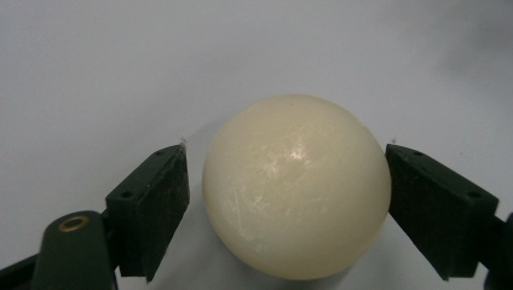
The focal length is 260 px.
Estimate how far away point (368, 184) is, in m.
0.09
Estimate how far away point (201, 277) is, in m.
0.10
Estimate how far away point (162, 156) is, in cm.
8.6
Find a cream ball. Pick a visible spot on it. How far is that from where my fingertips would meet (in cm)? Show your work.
Where the fingertips would meet: pixel (279, 162), depth ≈ 11.4 cm
Cream ball: pixel (297, 174), depth ≈ 8.7 cm
Ahead = object depth - fingertip depth = 8.7 - 11.4 = -2.7 cm
Right of the fingertips ≈ 0.4 cm
Down from the fingertips ≈ 0.2 cm
Total distance = sqrt(ahead^2 + right^2 + down^2) = sqrt((-2.7)^2 + 0.4^2 + 0.2^2) = 2.7 cm
